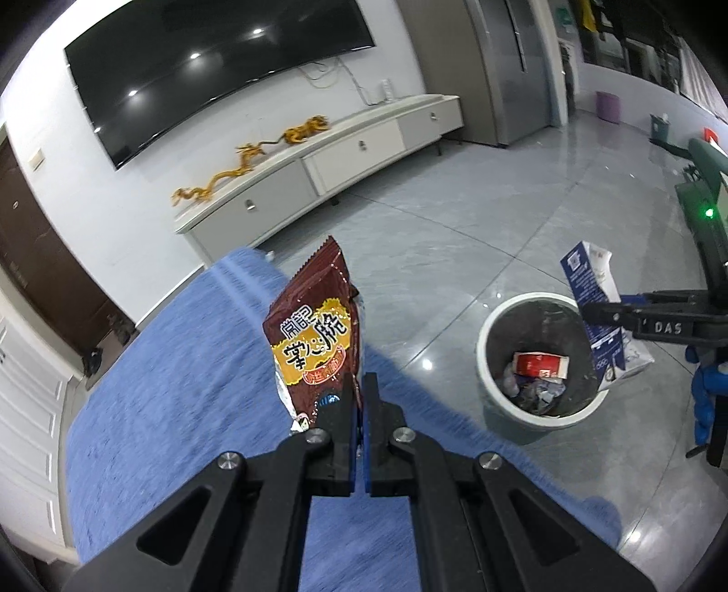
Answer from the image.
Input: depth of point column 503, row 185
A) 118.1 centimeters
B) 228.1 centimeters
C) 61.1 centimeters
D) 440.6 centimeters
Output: A) 118.1 centimeters
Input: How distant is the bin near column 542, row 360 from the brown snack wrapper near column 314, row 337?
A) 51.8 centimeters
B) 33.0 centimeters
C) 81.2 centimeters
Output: A) 51.8 centimeters
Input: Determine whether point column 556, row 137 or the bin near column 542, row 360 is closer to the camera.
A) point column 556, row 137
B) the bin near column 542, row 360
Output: B) the bin near column 542, row 360
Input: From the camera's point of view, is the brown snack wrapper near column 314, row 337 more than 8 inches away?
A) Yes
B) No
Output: B) No
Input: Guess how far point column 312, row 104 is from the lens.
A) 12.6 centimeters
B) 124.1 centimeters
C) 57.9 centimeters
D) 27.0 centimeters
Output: B) 124.1 centimeters
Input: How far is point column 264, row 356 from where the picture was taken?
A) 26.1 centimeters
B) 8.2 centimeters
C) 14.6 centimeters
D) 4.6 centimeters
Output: A) 26.1 centimeters
